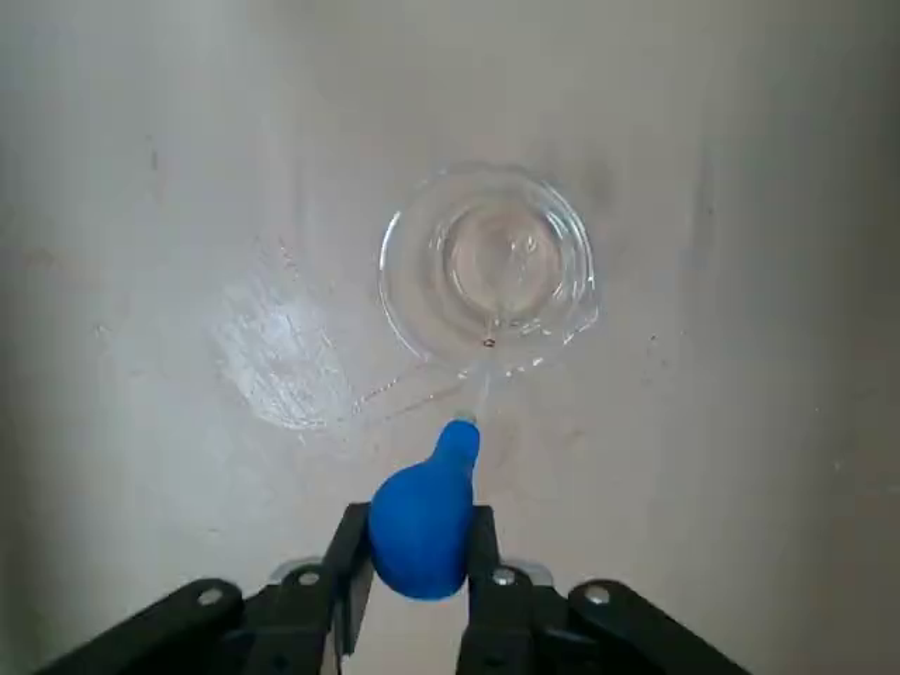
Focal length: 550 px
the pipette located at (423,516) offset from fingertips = Right: 0.002 m / up: 0.013 m / back: 0.019 m.
